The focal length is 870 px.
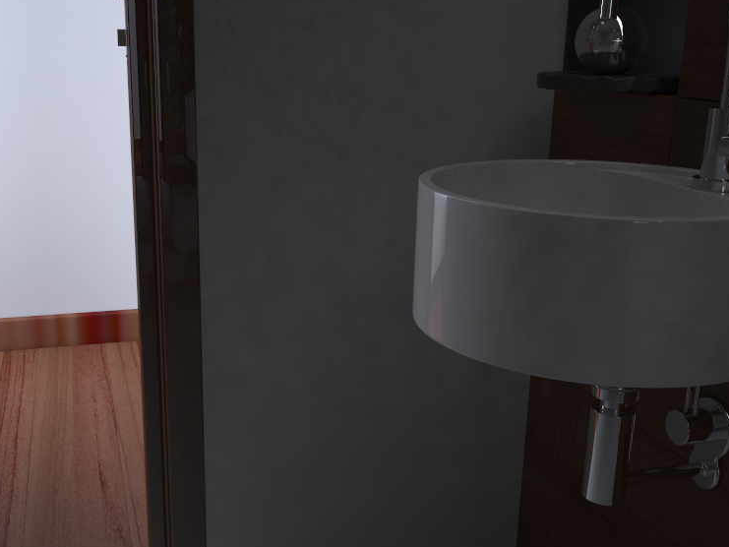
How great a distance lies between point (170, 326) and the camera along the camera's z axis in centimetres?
138

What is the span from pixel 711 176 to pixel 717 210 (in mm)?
50

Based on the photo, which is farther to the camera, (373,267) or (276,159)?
(373,267)

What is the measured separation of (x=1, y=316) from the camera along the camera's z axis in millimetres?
2825

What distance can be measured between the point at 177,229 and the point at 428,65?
0.48m

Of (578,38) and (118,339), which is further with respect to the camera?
(118,339)

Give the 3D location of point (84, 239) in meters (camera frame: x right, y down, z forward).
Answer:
(-0.93, -0.11, 2.85)

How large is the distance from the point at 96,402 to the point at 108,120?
924 mm

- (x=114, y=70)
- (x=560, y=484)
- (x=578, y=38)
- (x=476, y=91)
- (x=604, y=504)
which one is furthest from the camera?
(x=114, y=70)

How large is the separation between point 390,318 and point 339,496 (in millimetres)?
340

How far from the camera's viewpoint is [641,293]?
0.84 metres

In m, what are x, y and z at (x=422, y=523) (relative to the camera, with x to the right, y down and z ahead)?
(0.11, 0.47, 1.64)

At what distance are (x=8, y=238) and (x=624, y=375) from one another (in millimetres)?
2380

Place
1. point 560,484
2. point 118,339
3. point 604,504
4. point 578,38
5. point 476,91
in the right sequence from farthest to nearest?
point 118,339 → point 560,484 → point 476,91 → point 578,38 → point 604,504

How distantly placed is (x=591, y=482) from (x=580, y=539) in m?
0.43

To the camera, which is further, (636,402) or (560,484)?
(560,484)

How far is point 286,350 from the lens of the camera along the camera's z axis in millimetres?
1460

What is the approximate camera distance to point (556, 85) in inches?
50.8

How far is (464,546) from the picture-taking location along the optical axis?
1.68m

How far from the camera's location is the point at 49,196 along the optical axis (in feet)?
9.12

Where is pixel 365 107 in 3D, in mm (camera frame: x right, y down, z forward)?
(1, -264, 1395)

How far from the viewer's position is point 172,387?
141 centimetres

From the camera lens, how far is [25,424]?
231 cm
